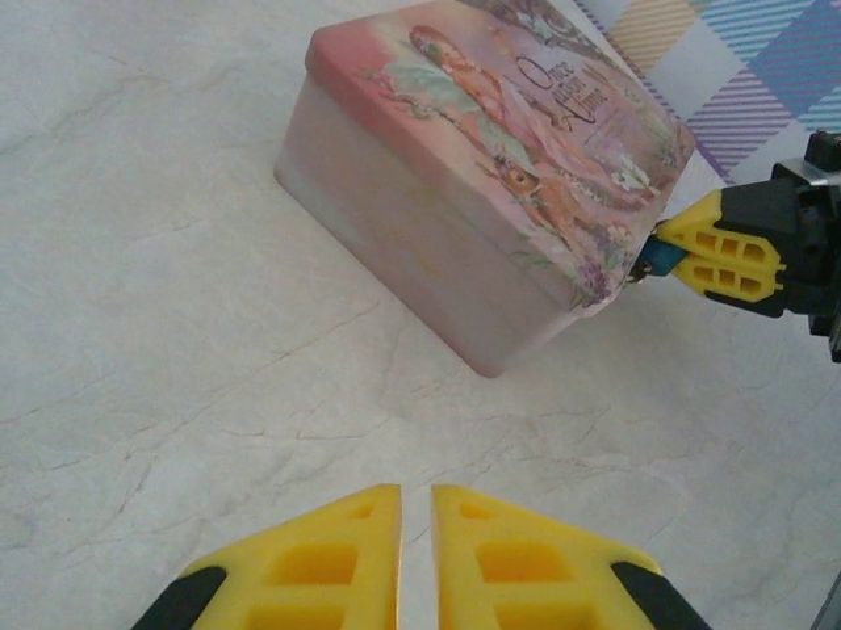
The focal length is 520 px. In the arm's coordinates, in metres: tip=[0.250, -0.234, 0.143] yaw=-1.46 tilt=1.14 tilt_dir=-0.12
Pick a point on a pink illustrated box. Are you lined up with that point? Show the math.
Pink illustrated box: pixel (471, 145)
Where the gripper would land, going straight down: (259, 601)
Offset right in the image ≈ 0.046 m
Offset up in the image ≈ 0.176 m
Image right, in the arm's axes = (cos(yaw), sin(yaw)) = (cos(-1.46), sin(-1.46)) = (0.111, -0.994)
Image up, in the arm's axes = (-sin(yaw), cos(yaw)) = (0.994, 0.111)
Move = offset right × image right + offset up × image up = 0.046 × (0.111, -0.994) + 0.176 × (0.994, 0.111) = (0.180, -0.026) m
Target = tip + move = (0.250, -0.234) + (0.180, -0.026) = (0.430, -0.260) m
Distance to move = √(0.180² + (-0.026)²) = 0.182 m
Lined up (within 0.02 m)? 0.182 ≥ 0.02, so no
